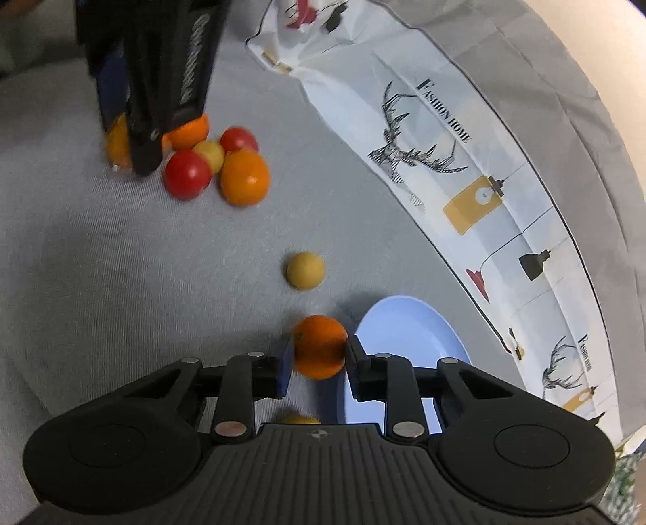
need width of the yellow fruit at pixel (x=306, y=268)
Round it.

Around 3 cm

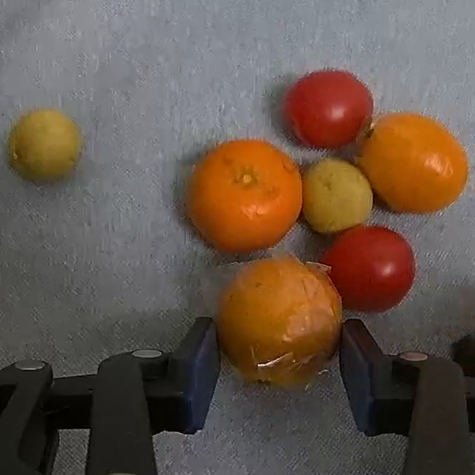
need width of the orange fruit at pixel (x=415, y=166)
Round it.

Around 4 cm

